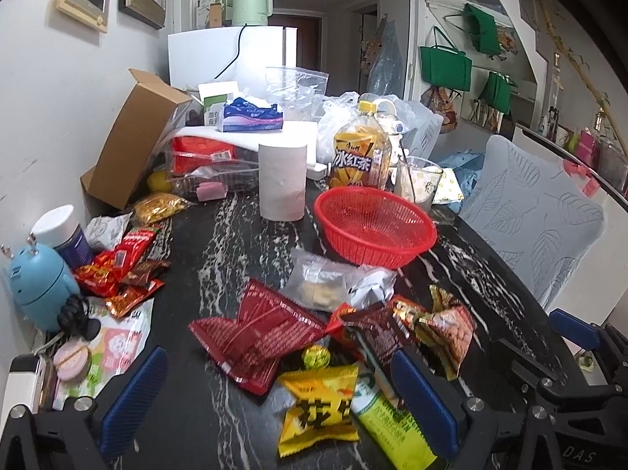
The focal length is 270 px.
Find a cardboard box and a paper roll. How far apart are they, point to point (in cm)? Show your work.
Cardboard box: pixel (154, 109), depth ≈ 35.6 cm
Paper roll: pixel (281, 156), depth ≈ 36.6 cm
Offset across the image ≈ 23.4 cm
Depth offset = 36.6 - 35.6 = 1.0 cm
Straight-line distance = √(offset across the image² + depth offset²) = √(23.4² + 1.0²) = 23.4 cm
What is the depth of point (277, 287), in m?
0.327
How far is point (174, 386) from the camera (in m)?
0.226
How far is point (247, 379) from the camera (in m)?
0.225
